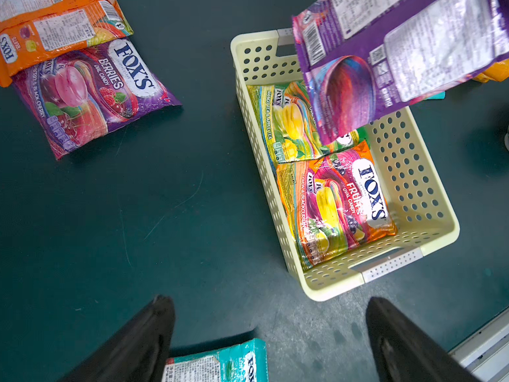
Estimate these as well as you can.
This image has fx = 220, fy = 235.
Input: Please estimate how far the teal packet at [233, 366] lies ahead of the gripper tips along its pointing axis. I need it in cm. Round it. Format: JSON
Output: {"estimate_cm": 7}
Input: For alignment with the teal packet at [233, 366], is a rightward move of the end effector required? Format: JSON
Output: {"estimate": false}
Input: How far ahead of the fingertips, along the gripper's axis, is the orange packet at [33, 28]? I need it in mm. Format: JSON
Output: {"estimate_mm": 262}
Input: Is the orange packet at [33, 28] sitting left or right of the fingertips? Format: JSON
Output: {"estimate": "left"}
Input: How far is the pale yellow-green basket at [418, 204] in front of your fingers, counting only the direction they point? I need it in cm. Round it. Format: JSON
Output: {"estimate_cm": 20}
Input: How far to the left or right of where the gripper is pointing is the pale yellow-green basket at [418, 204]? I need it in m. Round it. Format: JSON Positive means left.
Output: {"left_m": -0.20}
